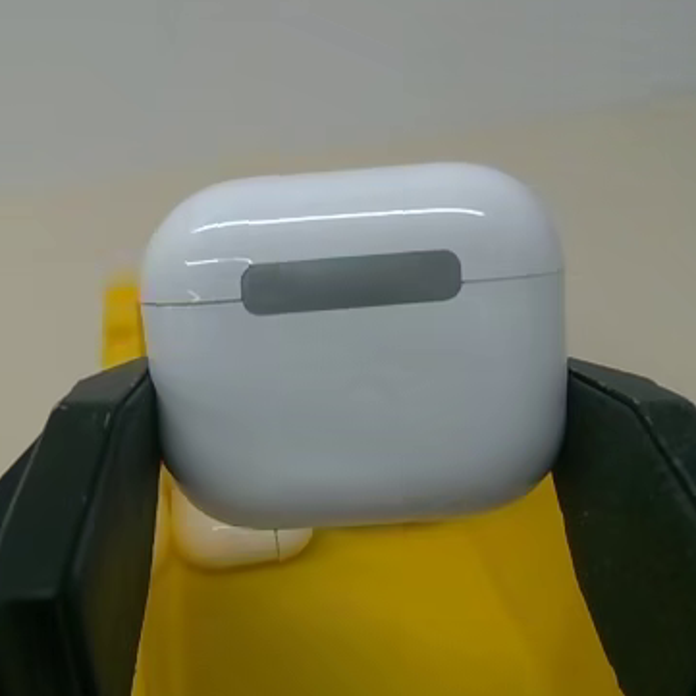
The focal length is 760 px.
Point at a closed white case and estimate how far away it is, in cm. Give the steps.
Pixel: (351, 351)
Endpoints: (152, 380), (564, 321)
Size in pixels = sqrt((564 - 152)^2 + (380 - 321)^2) = 416 px
Physical size ≈ 4.7 cm
Distance from the camera = focal length * physical size / size in pixels = 760 * 4.7 / 416 = 8.6 cm
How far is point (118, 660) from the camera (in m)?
0.073
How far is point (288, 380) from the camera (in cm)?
8.6
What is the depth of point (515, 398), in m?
0.082
